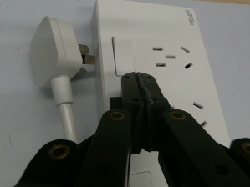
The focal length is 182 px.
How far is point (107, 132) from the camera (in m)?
0.064
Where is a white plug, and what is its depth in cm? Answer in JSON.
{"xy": [56, 51], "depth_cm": 10.0}
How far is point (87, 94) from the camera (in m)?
0.134
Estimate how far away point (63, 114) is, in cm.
10.2
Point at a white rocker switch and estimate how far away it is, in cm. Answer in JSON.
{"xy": [124, 56], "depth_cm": 12.4}
